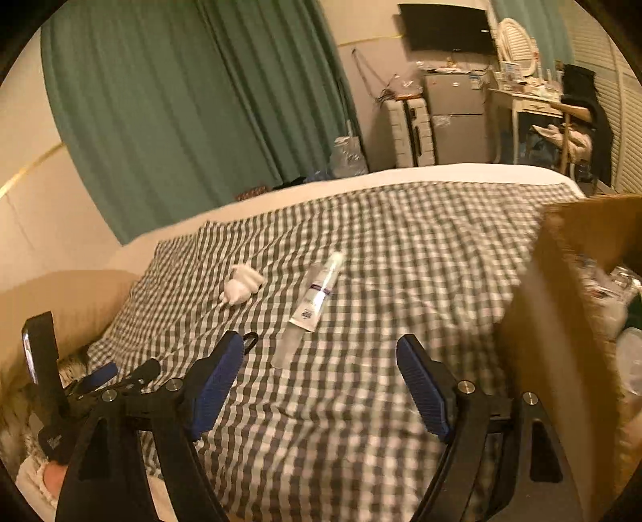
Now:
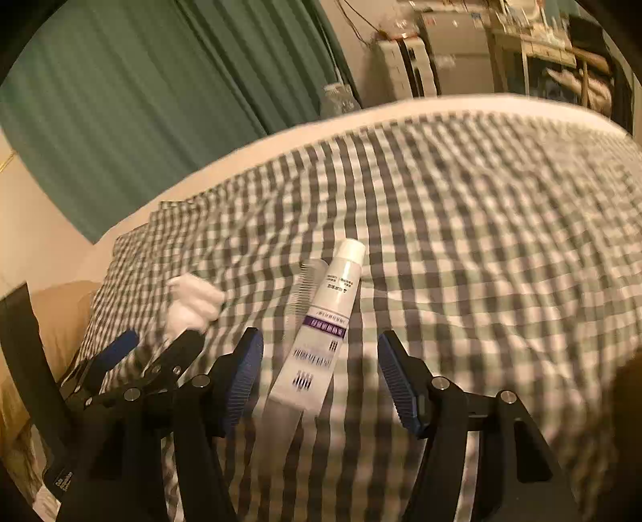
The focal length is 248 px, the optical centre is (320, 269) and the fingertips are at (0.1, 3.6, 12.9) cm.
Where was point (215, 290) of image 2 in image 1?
[259, 275]
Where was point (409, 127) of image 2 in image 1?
[382, 193]
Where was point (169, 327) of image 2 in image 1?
[224, 295]
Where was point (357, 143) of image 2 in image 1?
[349, 201]
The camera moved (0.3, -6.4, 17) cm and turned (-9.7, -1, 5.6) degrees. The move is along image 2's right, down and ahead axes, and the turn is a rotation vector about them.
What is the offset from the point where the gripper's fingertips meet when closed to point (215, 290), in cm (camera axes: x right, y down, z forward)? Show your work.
In image 1: (259, 275)
Lens distortion: small
Without the rotation = (259, 275) rotated by (9.7, 1, -5.6) degrees = (262, 239)
Disparity in y = 239 − 290 = -51 px
Pixels from centre = 239 − 269 = -30 px
Depth = (focal length × move down − pixels from centre × move ahead) ÷ disparity = (248 × (-6.4) − (-30) × 17) ÷ (-51) = (-1587.2 − (-510)) ÷ (-51) = -1077.2 ÷ (-51) = 21.1 cm
Right of the camera ≈ -9.6 cm
Down from the camera ≈ 1.9 cm
From the fingertips = (right, down, depth) − fingertips = (-9.6, 1.9, 21.1) − (0.1, 3.6, 12.9) = (-9.7, -1.7, 8.2) cm
Between the fingers? no
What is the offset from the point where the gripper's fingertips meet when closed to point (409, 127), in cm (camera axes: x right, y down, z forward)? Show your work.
In image 1: (382, 193)
Lens distortion: too large to triangulate
Depth by eye ≈ 23.8 cm
Right of the camera ≈ 10.3 cm
Down from the camera ≈ -16.4 cm
From the fingertips = (right, down, depth) − fingertips = (10.3, -16.4, 23.8) − (0.1, 3.6, 12.9) = (10.2, -20.0, 10.9) cm
Between the fingers? no
